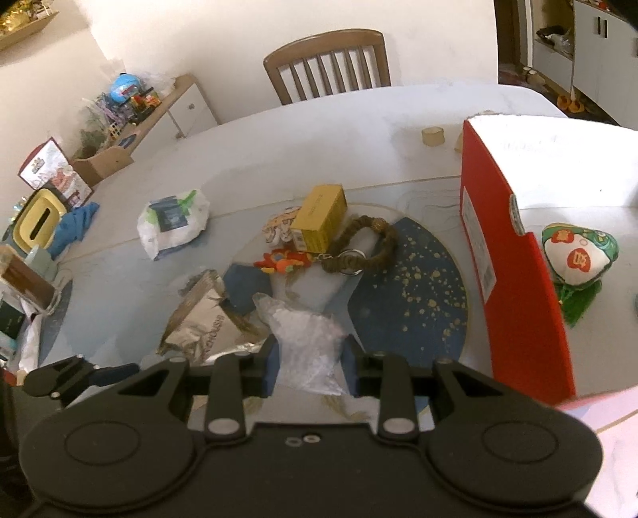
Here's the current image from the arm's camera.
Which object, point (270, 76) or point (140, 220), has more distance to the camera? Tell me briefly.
Point (270, 76).

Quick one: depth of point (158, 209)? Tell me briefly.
Looks like 35.1 cm.

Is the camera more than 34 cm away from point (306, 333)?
No

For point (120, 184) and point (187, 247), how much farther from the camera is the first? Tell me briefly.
I'd say 23.5 cm.

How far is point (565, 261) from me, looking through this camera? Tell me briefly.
17.5 cm or so.

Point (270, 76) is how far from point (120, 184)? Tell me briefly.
It comes to 68.8 cm.

